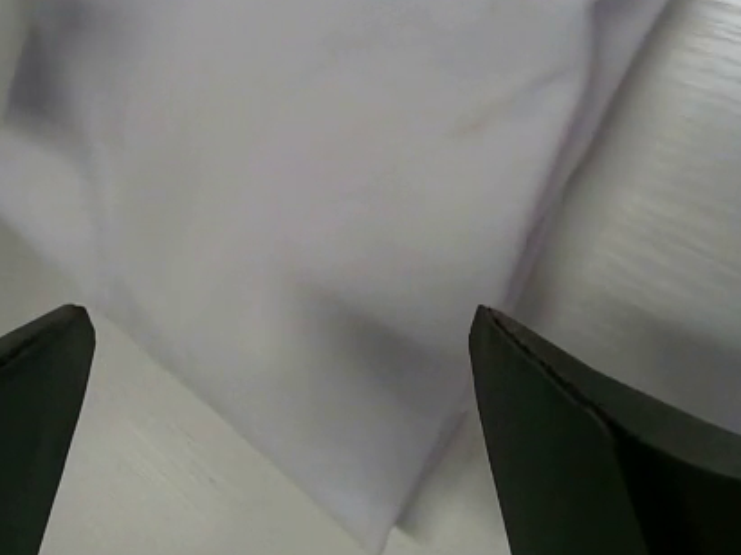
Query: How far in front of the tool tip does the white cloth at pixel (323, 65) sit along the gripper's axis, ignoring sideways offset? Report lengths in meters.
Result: about 0.116m
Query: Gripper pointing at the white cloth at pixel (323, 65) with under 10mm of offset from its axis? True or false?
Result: false
